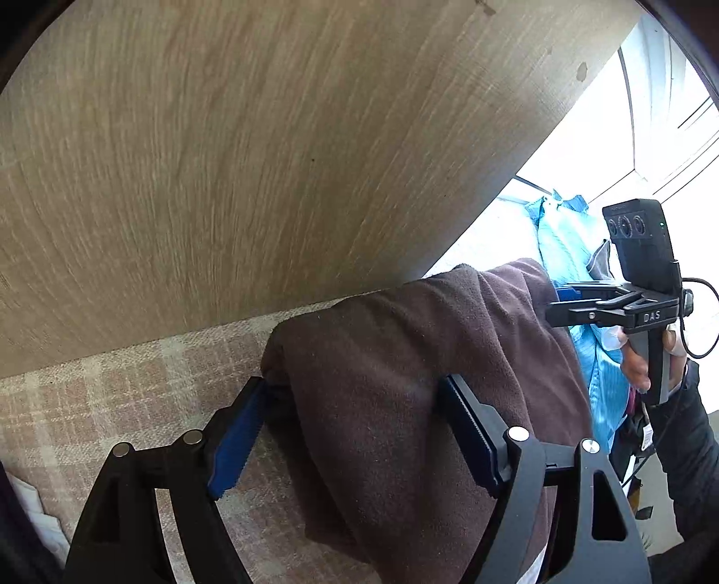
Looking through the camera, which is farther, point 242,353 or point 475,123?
point 242,353

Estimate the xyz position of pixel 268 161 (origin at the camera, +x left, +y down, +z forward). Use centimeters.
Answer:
(2.3, -3.6, 6.2)

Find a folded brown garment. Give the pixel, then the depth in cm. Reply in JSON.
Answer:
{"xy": [405, 342], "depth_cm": 11.0}

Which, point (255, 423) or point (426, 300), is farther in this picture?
point (426, 300)

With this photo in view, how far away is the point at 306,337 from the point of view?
0.098 metres

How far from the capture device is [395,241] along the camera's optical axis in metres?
0.122

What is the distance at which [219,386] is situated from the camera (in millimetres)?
110

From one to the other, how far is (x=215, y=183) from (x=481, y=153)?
3.61 inches

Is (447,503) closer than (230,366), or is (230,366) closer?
(447,503)

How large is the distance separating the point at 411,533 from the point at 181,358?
0.395 feet

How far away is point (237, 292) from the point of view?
0.106 m

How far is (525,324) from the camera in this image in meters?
0.153

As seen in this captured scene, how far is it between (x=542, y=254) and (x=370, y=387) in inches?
13.67

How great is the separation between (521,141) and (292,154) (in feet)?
0.303

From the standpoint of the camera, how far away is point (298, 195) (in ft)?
0.252

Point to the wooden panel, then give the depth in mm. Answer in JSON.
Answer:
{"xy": [270, 157], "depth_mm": 61}

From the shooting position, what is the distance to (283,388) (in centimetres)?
9.9

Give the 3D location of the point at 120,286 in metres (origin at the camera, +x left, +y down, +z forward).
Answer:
(0.084, -0.006, 0.070)

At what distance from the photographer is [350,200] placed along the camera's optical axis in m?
0.087
